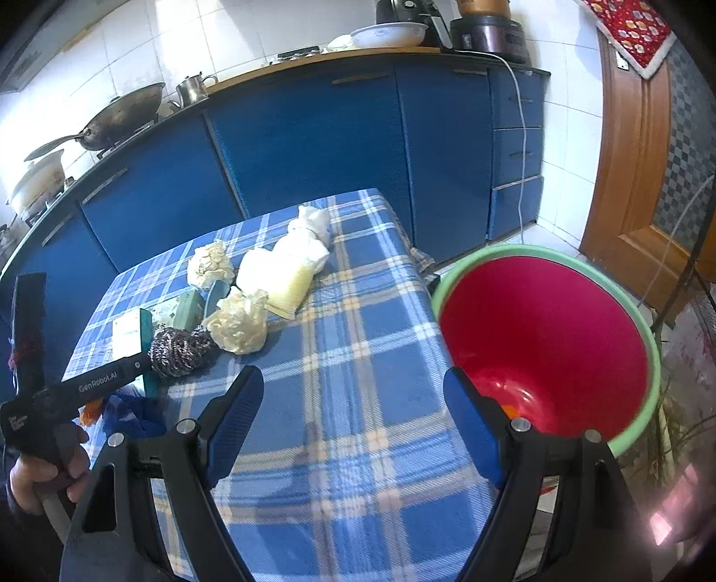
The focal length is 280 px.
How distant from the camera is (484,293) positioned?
296mm

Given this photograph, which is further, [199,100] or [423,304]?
[199,100]

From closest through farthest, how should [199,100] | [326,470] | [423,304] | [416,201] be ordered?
[326,470] < [423,304] < [199,100] < [416,201]

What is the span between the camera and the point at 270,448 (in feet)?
0.498

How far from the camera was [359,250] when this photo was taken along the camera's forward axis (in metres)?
0.284

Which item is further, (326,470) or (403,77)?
(403,77)

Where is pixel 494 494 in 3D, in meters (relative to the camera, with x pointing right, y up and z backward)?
(0.075, -0.106, -0.104)

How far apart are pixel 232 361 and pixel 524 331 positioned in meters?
0.361

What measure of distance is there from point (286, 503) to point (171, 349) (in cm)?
14.8

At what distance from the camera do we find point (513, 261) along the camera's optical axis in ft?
0.912

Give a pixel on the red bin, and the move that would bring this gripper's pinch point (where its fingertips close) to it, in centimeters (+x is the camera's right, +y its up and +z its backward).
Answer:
(537, 323), offset (24.5, 0.0, -18.2)

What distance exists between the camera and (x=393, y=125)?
622mm

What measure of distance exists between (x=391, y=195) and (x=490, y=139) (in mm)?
454

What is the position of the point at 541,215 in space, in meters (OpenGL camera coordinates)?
(0.943, 0.411, -1.114)

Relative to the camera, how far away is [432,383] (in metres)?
0.164

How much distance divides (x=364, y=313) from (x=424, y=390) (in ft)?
0.271

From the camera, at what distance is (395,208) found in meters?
0.789

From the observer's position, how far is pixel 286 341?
216 mm
